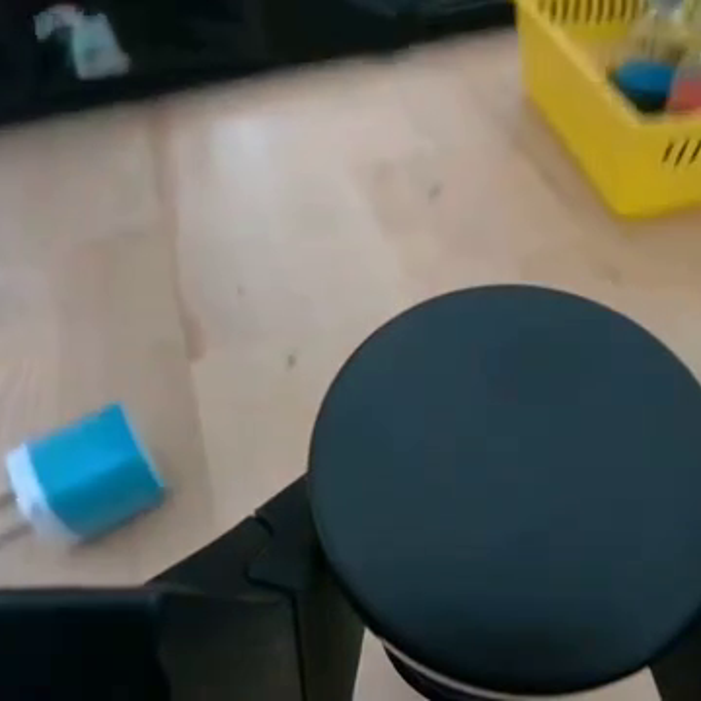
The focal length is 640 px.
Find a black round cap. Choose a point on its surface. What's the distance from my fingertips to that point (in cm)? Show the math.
Where the fingertips would meet: at (489, 465), depth: about 10.9 cm
Black round cap: at (522, 478), depth: about 6.6 cm
Forward = object depth - fingertip depth = 6.6 - 10.9 = -4.3 cm
Right of the fingertips: about -0.1 cm
Down from the fingertips: about -0.6 cm
Straight-line distance = sqrt(forward^2 + right^2 + down^2) = sqrt((-4.3)^2 + (-0.1)^2 + (-0.6)^2) = 4.3 cm
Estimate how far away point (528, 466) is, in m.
0.067
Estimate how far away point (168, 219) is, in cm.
29.6
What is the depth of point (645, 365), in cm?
7.3
